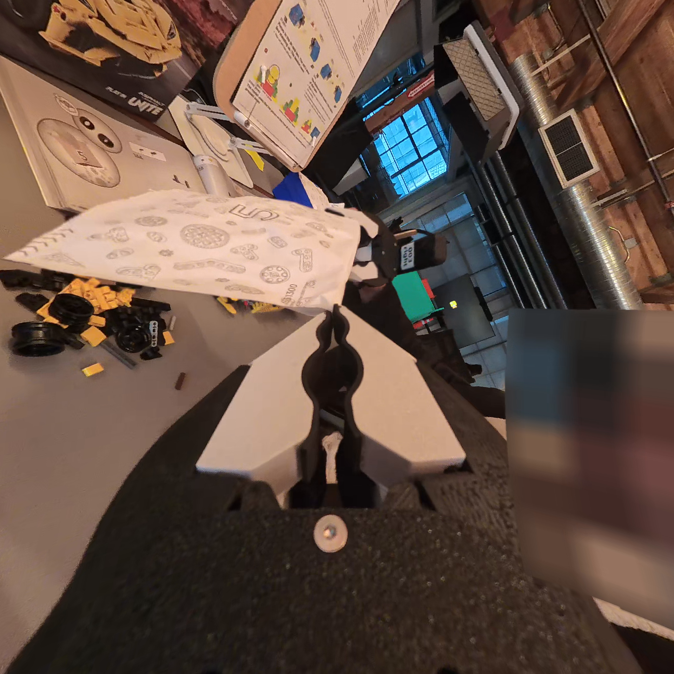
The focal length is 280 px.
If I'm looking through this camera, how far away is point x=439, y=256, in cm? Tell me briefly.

Point x=439, y=256 lies at roughly 40.7 centimeters from the camera.

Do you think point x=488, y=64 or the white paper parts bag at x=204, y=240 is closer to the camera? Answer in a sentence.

Measured from the camera, the closer of point x=488, y=64 and the white paper parts bag at x=204, y=240 is the white paper parts bag at x=204, y=240.

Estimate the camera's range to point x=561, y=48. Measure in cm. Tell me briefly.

Measured from the camera, point x=561, y=48 is 336.2 centimeters away.

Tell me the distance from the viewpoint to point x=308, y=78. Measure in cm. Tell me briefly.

The camera is separated from point x=308, y=78 by 58.8 centimeters.

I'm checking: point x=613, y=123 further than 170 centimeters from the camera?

Yes

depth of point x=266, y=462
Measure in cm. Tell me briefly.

In camera coordinates, point x=266, y=462 has a depth of 6.5 centimeters.

